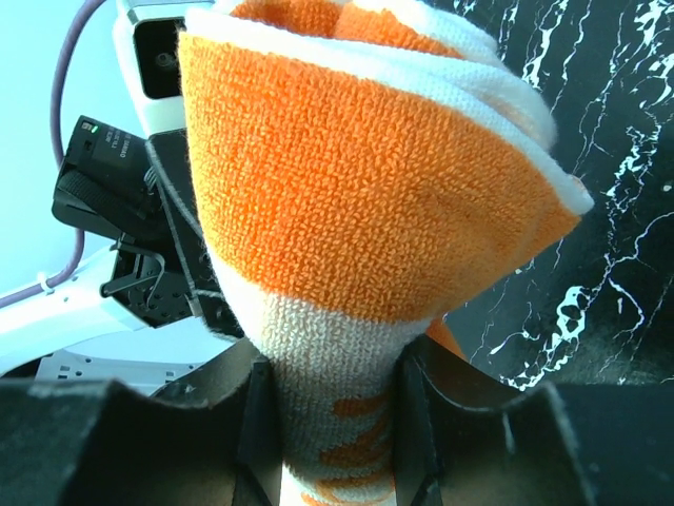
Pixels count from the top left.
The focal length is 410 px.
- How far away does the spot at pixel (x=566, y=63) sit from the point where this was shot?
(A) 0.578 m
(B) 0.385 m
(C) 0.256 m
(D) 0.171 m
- (B)
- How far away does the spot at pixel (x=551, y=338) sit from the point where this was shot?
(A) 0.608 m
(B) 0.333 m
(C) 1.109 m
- (B)
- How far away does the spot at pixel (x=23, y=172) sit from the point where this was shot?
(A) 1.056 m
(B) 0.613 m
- (B)
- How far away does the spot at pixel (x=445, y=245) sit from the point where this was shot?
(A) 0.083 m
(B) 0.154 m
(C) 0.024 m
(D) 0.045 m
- (A)
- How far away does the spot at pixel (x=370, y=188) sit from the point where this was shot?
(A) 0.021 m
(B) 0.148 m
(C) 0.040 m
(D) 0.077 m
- (D)
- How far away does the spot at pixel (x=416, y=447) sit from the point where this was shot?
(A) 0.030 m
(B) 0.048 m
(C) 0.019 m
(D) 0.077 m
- (D)
